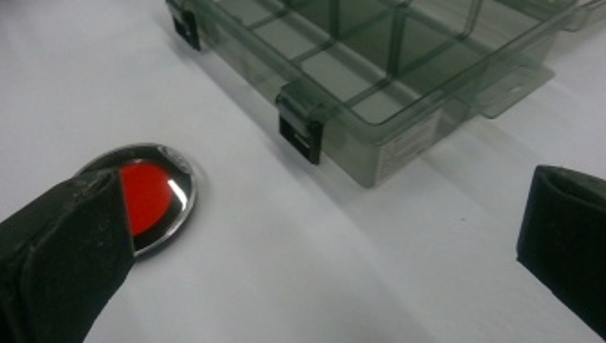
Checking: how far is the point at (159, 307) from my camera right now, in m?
0.147 m

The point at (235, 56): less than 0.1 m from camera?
no

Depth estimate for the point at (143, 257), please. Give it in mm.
160 mm

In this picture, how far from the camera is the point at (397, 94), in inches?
8.2 in

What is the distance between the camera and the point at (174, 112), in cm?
21.4 cm

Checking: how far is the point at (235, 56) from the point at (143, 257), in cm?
11.5 cm

